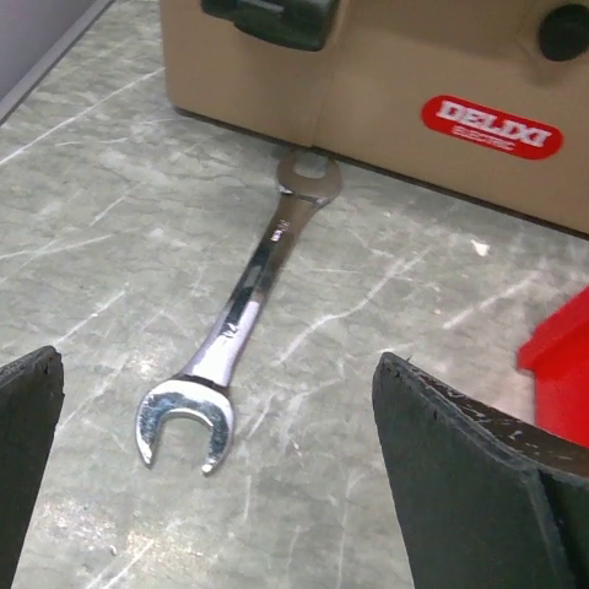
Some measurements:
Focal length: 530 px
Query: How far is the steel wrench at x=236, y=331 from the end of the gripper fingers, in cm? Tell me briefly.
Result: The distance from the fingertips to the steel wrench at x=236, y=331 is 13.8 cm.
